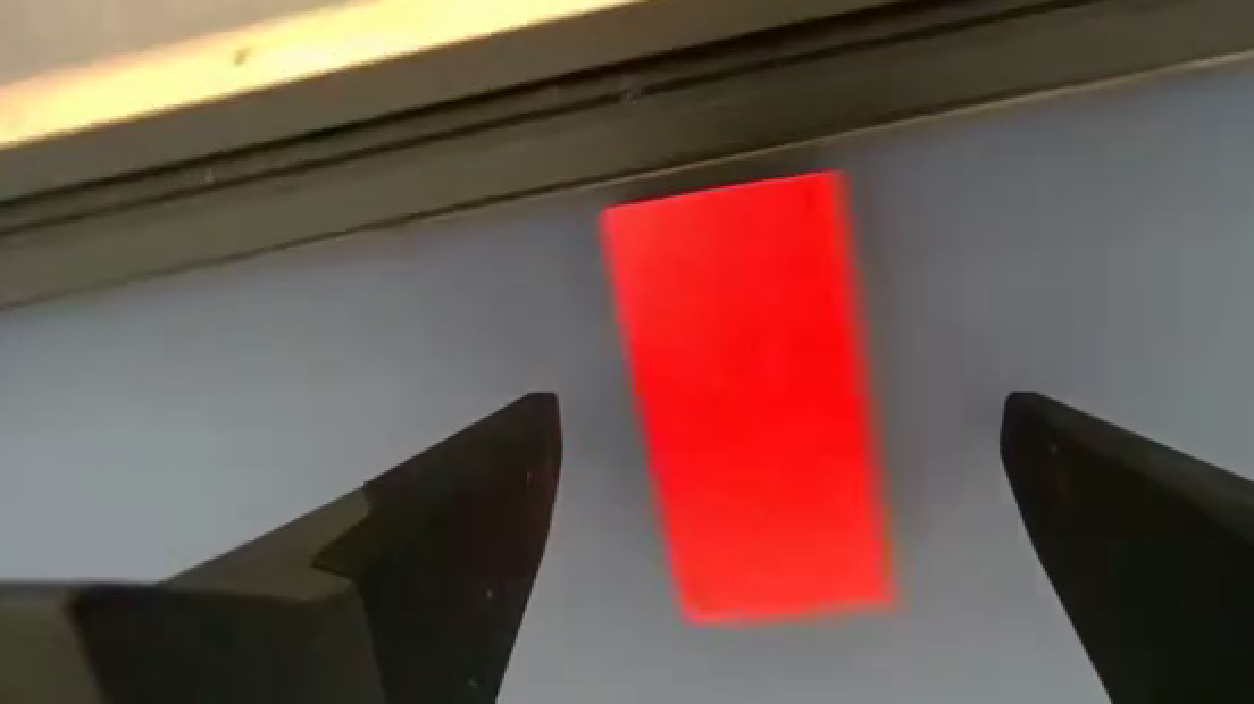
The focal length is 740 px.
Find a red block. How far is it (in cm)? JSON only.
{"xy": [732, 271], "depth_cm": 9.0}
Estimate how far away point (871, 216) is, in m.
0.107
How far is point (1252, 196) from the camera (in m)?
0.101
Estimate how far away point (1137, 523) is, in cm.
7.6
